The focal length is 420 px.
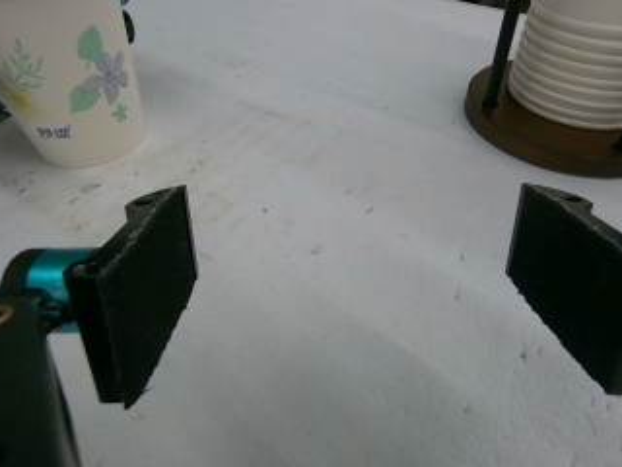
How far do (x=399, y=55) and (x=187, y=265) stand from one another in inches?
9.69

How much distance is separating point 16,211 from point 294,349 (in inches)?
5.52

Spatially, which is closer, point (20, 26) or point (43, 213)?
point (20, 26)

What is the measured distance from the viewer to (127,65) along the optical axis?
0.194 metres

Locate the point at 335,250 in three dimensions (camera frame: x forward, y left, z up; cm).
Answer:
(16.5, -1.0, -0.6)

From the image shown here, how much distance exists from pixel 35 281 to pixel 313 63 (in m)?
0.247

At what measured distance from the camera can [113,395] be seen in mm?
71

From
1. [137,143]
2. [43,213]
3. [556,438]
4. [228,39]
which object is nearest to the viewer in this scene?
[556,438]

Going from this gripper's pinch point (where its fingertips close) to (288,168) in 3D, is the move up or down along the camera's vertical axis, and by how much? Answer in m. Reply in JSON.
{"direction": "up", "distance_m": 0.037}

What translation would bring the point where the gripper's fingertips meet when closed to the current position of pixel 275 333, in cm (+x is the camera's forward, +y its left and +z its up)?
(2.8, 2.3, -2.7)

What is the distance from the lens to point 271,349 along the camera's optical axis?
13.6 cm

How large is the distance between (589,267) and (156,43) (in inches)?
12.72

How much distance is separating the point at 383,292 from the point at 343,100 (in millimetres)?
139

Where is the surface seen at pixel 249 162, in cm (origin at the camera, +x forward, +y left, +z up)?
(20.7, 3.0, 3.5)

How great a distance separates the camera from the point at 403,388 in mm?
126

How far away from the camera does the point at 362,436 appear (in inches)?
4.59

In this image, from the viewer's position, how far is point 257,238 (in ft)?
0.560

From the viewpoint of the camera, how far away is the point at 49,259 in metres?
0.079

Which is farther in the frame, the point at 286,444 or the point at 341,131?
the point at 341,131

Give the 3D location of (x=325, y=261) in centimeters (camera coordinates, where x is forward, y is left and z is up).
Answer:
(16.1, -0.6, -1.1)

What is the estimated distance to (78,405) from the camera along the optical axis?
0.125 metres

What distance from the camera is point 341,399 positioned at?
0.124 meters

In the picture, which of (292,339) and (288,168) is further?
(288,168)

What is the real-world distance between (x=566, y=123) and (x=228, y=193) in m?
0.166

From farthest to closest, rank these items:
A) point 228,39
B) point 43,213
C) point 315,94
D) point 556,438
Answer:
point 228,39 > point 315,94 > point 43,213 > point 556,438

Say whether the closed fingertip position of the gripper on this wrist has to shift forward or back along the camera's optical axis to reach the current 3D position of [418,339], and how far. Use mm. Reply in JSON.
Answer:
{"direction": "forward", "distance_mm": 25}

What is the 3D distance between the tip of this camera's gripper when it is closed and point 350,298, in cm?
4.1
